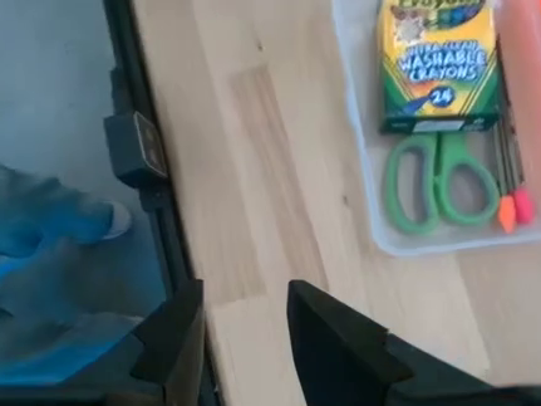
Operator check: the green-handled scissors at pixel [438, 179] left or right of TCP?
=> right
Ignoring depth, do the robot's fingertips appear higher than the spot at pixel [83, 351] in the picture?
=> yes
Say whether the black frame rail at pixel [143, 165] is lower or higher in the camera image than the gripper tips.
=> higher
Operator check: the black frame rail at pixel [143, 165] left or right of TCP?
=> left
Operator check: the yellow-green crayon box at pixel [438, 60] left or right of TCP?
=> right
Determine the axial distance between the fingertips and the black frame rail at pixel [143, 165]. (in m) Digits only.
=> 0.185
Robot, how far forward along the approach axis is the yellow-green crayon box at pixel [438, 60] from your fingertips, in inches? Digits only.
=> 8.0
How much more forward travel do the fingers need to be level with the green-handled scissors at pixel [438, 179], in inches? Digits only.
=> 7.6
